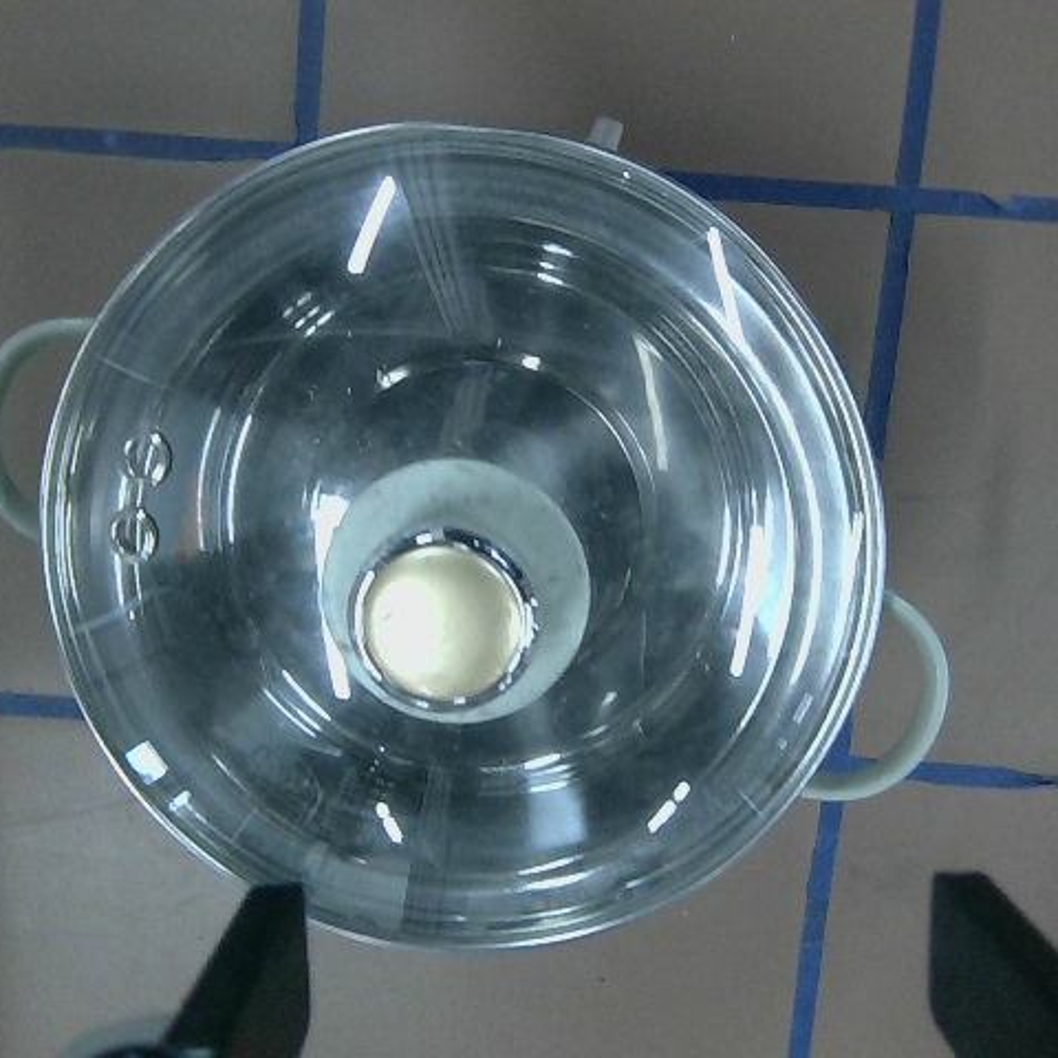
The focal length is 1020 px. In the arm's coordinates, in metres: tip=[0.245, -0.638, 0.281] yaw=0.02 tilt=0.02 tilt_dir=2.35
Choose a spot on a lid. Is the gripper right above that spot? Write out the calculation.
Lid: at (466, 534)
Going straight down, the gripper lands at: (577, 608)
Offset right in the image ~ -0.029 m
Offset up in the image ~ 0.051 m
Image right, in the arm's axes = (cos(yaw), sin(yaw)) = (cos(0.02), sin(0.02)) = (1.000, 0.020)
Image up, in the arm's axes = (-sin(yaw), cos(yaw)) = (-0.020, 1.000)
Move = offset right * image right + offset up * image up = -0.029 * (1.000, 0.020) + 0.051 * (-0.020, 1.000) = (-0.030, 0.050) m
New position = tip + move = (0.245, -0.638) + (-0.030, 0.050) = (0.215, -0.588) m
Length of the move = sqrt((-0.030)**2 + 0.050**2) = 0.058 m
Lined up (within 0.02 m)? 0.058 >= 0.02, so no
